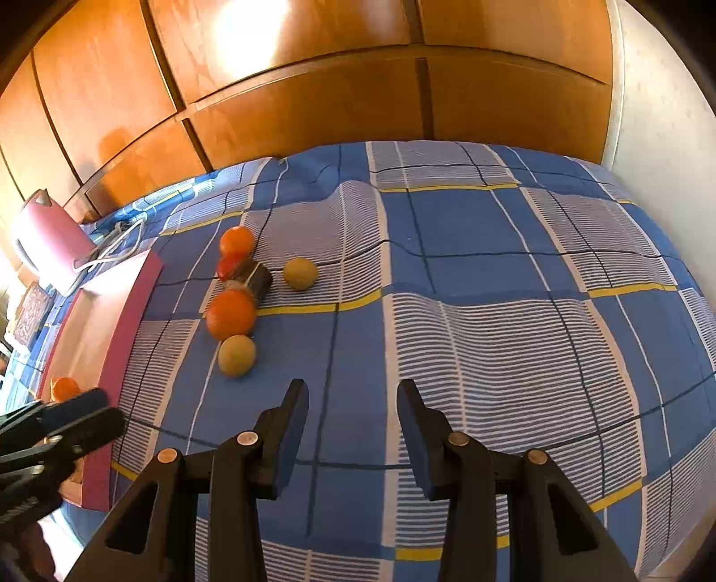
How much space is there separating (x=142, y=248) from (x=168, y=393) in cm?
29.5

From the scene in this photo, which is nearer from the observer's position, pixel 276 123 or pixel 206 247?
pixel 206 247

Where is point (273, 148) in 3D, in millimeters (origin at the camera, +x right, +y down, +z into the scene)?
(-131, -273, 388)

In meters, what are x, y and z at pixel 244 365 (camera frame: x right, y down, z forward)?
(-0.071, 0.035, 0.169)

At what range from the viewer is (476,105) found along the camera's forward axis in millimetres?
306

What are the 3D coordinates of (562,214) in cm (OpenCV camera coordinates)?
(22.7, -10.5, 21.8)

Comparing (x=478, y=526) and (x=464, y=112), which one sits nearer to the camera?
(x=478, y=526)

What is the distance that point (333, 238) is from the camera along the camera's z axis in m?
0.25

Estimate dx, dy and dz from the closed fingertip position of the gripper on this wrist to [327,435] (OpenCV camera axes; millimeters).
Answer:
(-15, 32, 13)

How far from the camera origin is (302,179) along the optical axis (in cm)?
32.3

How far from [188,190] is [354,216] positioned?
0.39 meters

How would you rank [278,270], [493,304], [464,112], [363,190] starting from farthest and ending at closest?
1. [464,112]
2. [363,190]
3. [278,270]
4. [493,304]

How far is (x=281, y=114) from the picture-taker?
340 mm

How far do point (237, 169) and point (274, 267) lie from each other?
260 mm

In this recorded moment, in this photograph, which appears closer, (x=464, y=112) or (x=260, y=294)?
(x=260, y=294)

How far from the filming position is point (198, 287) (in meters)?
0.25

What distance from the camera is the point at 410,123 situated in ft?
1.15

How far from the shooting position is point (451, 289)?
0.627 ft

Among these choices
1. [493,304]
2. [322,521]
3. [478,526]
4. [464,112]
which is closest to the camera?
[478,526]

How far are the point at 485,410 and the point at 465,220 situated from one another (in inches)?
7.02

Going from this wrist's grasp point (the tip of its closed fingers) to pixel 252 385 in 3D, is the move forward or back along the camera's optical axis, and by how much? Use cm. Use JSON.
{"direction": "forward", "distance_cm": 4.2}

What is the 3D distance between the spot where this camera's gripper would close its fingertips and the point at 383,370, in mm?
33

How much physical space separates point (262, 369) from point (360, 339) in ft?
0.23

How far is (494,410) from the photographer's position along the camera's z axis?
0.13 meters

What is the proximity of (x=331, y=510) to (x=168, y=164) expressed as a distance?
22.94 inches

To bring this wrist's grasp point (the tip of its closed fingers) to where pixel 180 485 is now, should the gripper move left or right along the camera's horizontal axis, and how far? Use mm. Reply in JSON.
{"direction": "left", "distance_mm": 49}

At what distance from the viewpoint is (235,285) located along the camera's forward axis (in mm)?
195
